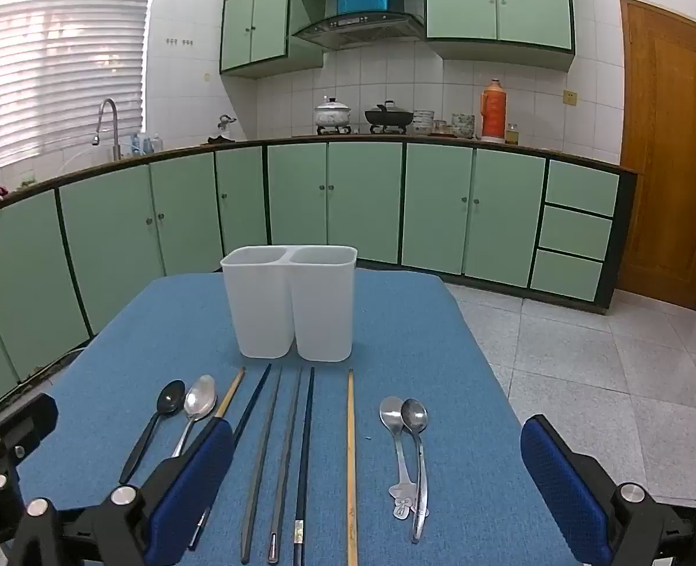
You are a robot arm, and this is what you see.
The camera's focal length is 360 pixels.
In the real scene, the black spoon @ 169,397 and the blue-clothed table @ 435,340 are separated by 33 cm, point to point.
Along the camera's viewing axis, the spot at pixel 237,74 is 234 cm out.
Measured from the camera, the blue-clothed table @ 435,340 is 45 cm away.
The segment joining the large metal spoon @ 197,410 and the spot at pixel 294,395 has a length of 10 cm.
